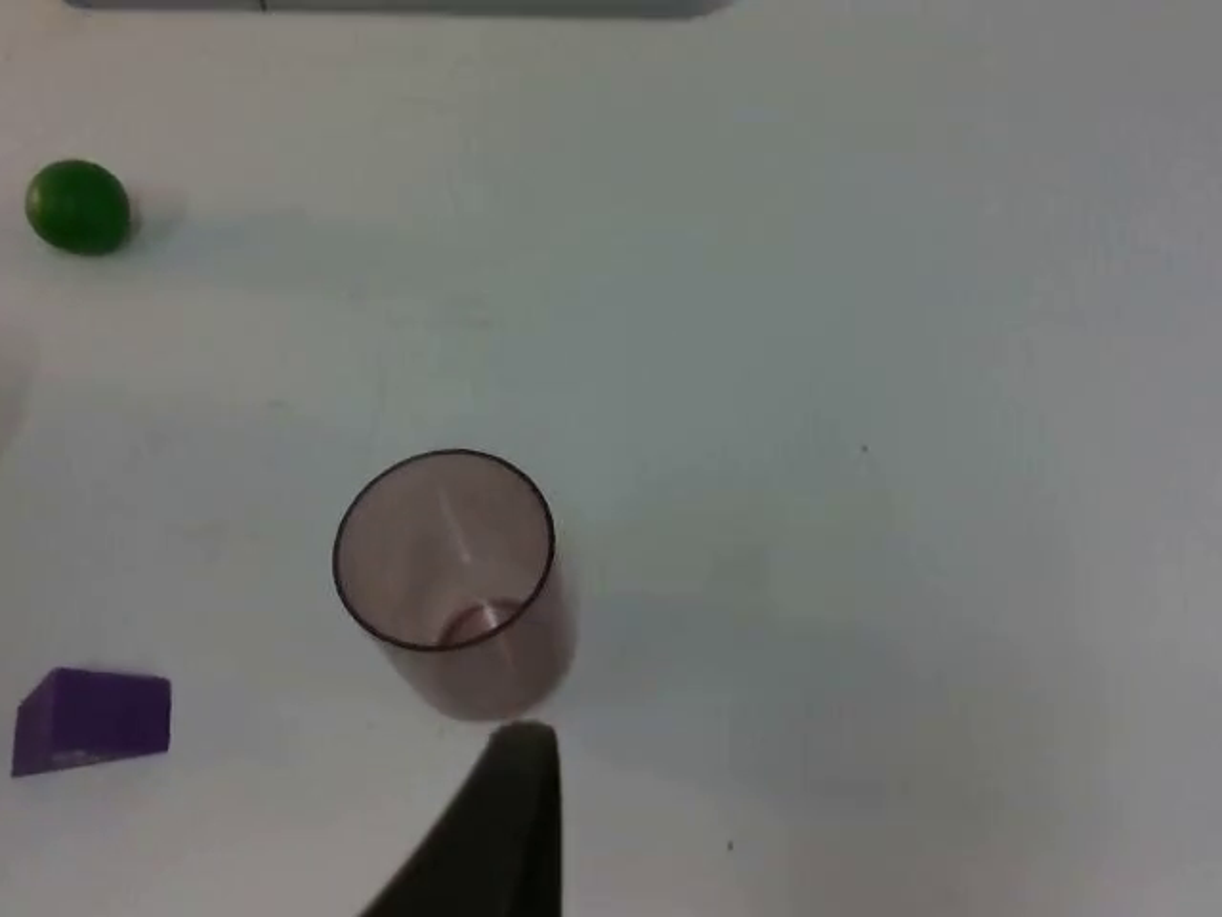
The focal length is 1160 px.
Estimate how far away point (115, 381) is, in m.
0.52
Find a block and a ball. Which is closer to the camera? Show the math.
Block: pixel (94, 719), depth ≈ 42.0 cm
Ball: pixel (77, 209), depth ≈ 53.7 cm
Compare the depths: 42.0 < 53.7
Closer to the camera: block
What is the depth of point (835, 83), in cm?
58.3
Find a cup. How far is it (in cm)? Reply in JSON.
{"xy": [449, 575], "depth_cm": 43.4}
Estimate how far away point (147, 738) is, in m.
0.43
